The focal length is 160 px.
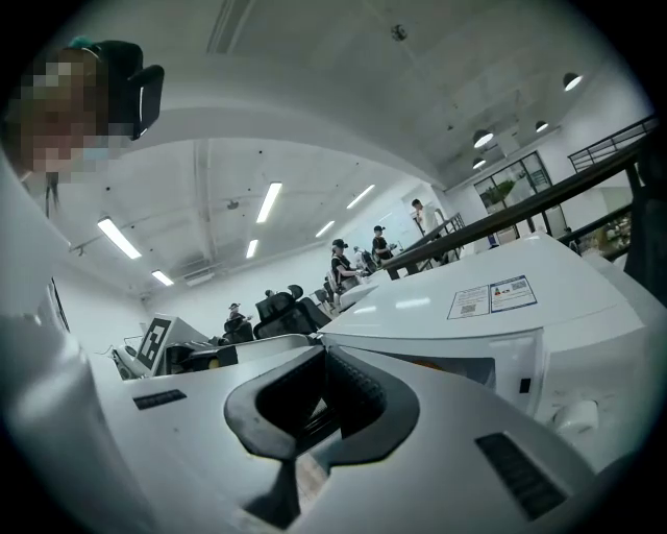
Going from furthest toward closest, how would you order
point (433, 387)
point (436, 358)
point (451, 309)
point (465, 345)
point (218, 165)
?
point (218, 165) → point (451, 309) → point (436, 358) → point (465, 345) → point (433, 387)

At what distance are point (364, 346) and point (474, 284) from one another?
0.587 feet

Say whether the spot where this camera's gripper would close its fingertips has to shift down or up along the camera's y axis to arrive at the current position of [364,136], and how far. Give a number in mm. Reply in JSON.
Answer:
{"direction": "up", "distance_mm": 1300}

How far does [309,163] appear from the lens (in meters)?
2.840

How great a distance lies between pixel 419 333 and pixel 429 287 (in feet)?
0.441

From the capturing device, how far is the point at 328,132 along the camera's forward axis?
0.973 metres

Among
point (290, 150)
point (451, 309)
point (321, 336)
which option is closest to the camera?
point (451, 309)

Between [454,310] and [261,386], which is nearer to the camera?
[261,386]

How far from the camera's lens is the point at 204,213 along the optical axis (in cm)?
246.9

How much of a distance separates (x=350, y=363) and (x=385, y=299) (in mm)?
259

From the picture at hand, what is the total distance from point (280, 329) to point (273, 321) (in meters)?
0.079

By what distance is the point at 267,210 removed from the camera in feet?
8.870

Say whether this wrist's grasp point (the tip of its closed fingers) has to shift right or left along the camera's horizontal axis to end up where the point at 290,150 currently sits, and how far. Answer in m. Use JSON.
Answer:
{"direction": "left", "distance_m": 0.778}

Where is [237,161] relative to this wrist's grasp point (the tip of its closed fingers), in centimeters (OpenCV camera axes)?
(-157.6, -179.4, 190.8)

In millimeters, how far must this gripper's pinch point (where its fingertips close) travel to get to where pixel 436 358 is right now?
121

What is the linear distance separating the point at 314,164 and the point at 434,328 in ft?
11.807

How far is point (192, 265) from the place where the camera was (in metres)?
3.550

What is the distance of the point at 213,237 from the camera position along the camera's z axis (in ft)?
10.918

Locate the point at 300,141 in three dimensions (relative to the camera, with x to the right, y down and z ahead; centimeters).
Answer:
(-24.3, -92.2, 94.3)

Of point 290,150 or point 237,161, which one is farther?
point 290,150

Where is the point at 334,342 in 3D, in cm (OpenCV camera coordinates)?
(0.0, 14.2, 27.8)

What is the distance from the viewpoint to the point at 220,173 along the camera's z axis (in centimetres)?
202.7

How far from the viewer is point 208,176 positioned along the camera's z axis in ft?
6.051

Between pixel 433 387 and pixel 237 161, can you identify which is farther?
pixel 237 161

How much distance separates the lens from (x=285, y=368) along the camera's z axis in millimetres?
71

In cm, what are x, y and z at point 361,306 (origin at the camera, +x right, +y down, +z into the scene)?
(6.5, 9.2, 36.3)

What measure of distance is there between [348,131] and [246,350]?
1547 mm
